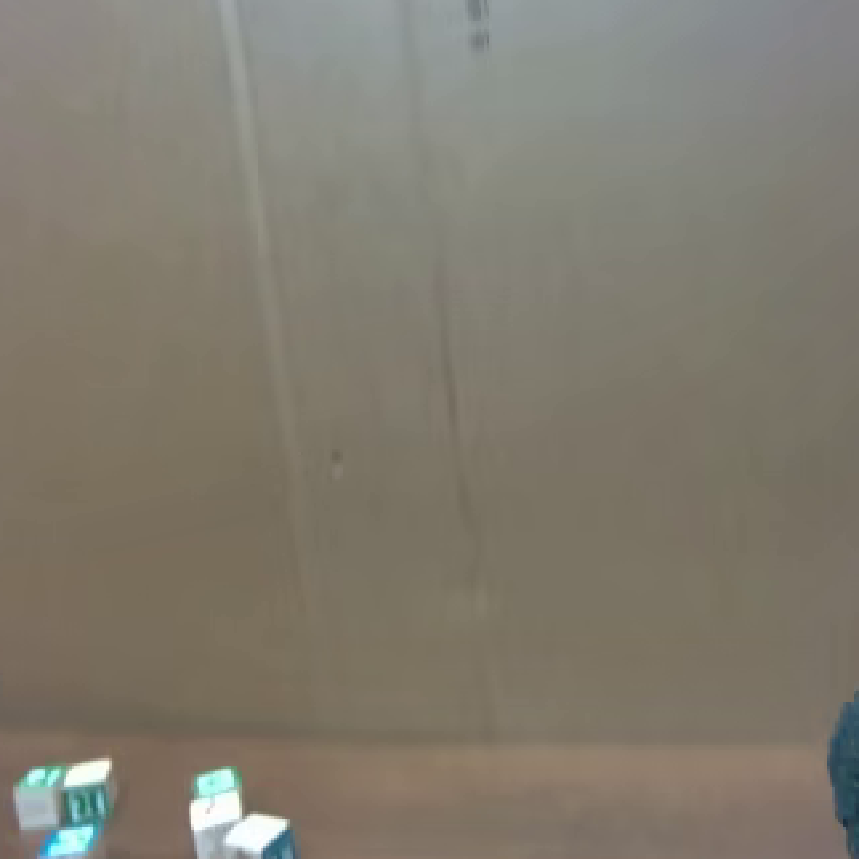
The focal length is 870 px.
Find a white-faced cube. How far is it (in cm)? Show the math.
Pixel: (259, 849)
Edges: (224, 853), (296, 853)
Size in pixels = 296 - 224 = 72 px
True size ~ 4.3 cm
Distance = focal length * true size / size in pixels = 870 * 4.3 / 72 = 52.0 cm
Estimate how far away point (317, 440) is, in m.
0.682
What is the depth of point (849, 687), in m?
0.583
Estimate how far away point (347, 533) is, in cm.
68.2
